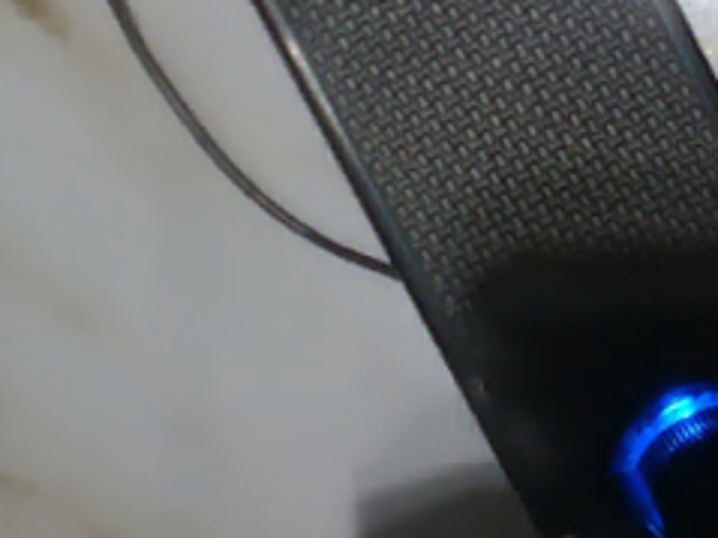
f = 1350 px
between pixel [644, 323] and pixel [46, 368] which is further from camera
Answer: Pixel [46, 368]
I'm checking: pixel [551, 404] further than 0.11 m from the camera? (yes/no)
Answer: Yes
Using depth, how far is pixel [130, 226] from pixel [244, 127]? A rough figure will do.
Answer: 0.03 m
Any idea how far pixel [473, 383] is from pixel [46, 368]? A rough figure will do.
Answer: 0.11 m
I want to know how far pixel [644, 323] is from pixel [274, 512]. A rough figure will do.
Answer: 0.11 m
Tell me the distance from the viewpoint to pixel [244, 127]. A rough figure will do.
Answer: 0.28 m
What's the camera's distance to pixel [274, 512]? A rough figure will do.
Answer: 0.28 m
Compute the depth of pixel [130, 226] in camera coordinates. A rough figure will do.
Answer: 0.28 m
